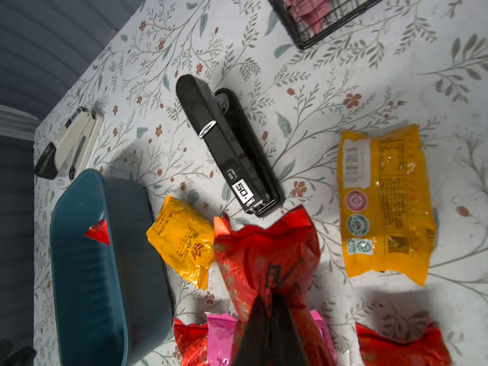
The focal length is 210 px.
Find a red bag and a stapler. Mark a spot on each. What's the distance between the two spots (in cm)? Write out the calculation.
Red bag: pixel (419, 359), depth: about 13.3 cm
Stapler: pixel (80, 130), depth: about 38.8 cm
Offset in the image plane: about 48.4 cm
Depth offset = 38.8 - 13.3 = 25.5 cm
Total distance = sqrt(offset in the image plane^2 + depth offset^2) = sqrt(48.4^2 + 25.5^2) = 54.7 cm
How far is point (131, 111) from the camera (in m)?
0.38
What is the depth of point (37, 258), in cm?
51.2
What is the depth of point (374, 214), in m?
0.15
